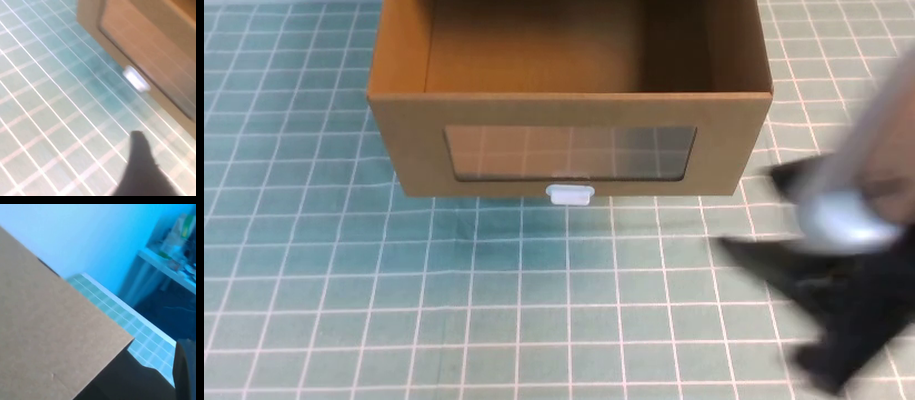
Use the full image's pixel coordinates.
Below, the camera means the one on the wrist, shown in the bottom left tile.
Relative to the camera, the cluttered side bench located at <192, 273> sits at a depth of 1.464 m.
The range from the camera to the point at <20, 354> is 0.250 m.
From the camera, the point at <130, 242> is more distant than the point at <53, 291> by 0.877 m.
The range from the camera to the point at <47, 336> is 0.276 m.
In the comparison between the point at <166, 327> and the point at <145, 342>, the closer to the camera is the point at <145, 342>.
